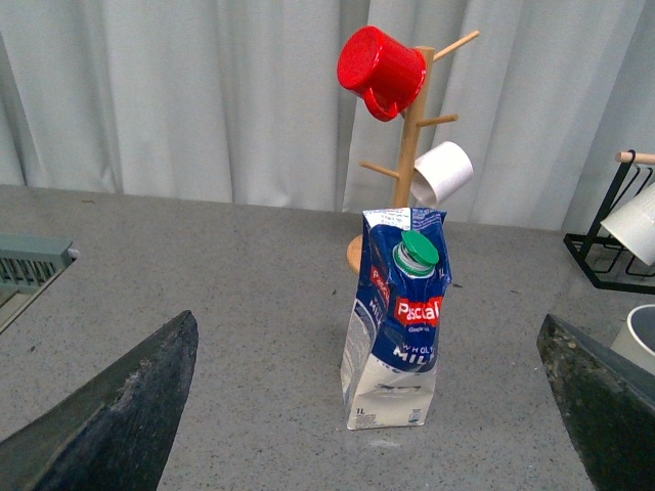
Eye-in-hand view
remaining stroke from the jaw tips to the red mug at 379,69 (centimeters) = 36.2
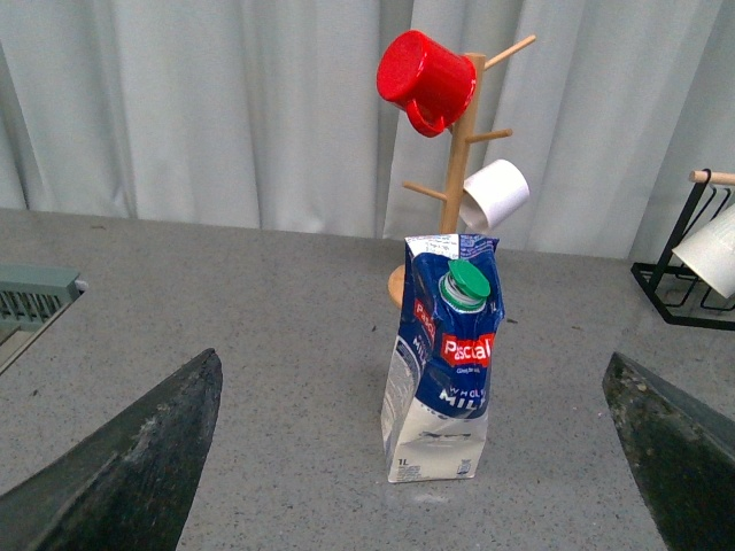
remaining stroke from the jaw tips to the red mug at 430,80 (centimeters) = 36.5
